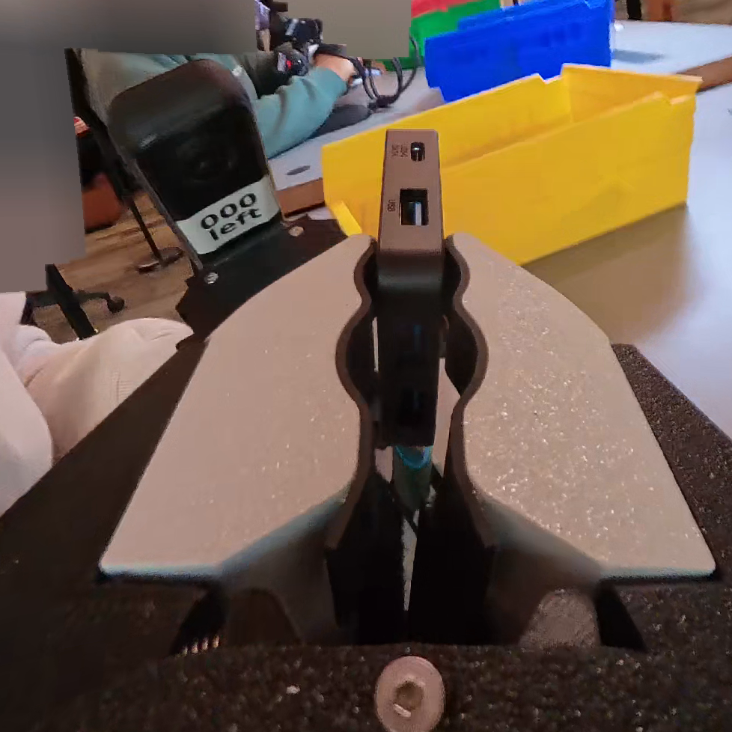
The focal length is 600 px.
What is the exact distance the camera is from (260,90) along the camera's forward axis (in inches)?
43.65

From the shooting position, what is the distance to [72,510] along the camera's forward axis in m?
0.075

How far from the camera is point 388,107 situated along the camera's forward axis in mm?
1035

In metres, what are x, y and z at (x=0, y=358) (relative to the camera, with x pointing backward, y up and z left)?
(-0.294, 0.007, 0.165)

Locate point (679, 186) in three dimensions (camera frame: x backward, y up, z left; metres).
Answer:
(-0.462, 0.150, -0.261)

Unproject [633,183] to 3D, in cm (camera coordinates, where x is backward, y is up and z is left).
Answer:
(-44.9, 14.8, -21.6)

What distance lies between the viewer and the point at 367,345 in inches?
4.17

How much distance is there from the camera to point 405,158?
0.130 meters

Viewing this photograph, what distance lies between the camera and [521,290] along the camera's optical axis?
0.105 metres

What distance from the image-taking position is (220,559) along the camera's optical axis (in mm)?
70

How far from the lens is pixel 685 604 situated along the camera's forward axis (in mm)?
62

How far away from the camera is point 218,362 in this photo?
0.094 metres
